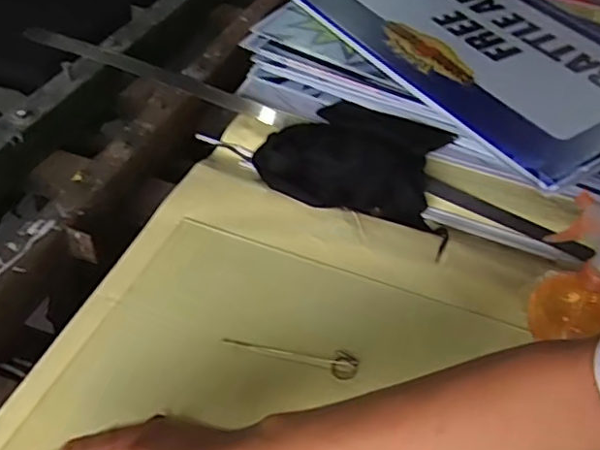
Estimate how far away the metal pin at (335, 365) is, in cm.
56.3
